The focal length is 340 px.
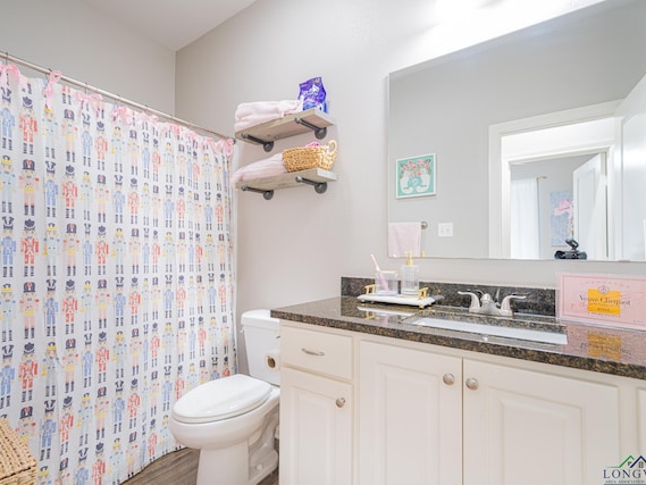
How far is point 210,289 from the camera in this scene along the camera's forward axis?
2121 millimetres

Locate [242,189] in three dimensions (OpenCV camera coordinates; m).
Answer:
(-0.50, -0.33, 2.11)

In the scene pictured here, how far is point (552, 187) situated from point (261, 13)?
80.7 inches

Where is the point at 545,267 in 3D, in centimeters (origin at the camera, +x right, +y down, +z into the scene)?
(87, 10, 135)

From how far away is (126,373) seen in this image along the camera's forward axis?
1.72m

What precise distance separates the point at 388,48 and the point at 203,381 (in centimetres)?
213

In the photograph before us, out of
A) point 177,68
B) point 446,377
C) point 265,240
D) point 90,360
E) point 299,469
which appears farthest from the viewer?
point 177,68

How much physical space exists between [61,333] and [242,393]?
848 millimetres

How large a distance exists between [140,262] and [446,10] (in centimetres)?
193

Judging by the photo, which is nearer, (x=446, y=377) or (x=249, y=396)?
(x=446, y=377)

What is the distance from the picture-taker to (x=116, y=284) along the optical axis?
1.67 meters

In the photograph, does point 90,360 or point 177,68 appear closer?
point 90,360

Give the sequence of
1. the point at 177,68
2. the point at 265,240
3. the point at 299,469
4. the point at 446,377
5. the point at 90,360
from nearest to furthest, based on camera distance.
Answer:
the point at 446,377, the point at 299,469, the point at 90,360, the point at 265,240, the point at 177,68

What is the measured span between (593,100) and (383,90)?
867mm

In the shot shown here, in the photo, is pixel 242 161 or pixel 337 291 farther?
pixel 242 161

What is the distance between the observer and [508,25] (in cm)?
144

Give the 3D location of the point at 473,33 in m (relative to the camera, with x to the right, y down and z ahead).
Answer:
(0.66, -0.92, 1.51)

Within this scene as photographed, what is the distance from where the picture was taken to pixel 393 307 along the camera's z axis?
4.86 feet

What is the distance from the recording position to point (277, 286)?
7.00ft

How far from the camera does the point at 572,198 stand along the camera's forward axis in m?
1.31

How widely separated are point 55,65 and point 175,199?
1.17 meters

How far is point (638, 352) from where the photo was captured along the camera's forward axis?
2.79ft

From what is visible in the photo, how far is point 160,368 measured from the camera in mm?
1859
